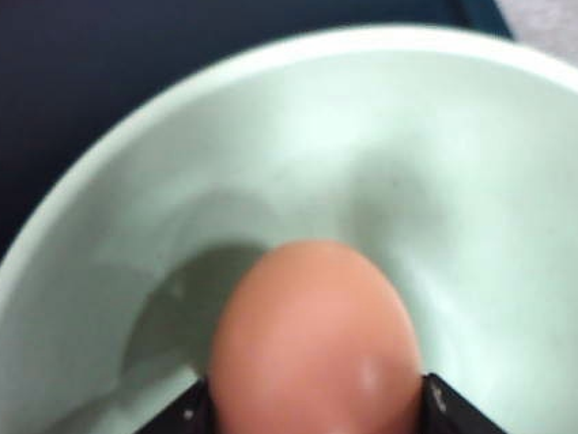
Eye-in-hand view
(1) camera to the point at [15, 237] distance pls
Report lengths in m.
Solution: Approximately 0.141m.
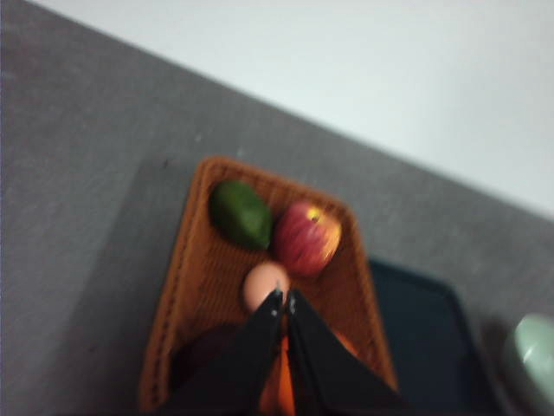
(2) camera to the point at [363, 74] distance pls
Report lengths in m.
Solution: Approximately 0.708m.
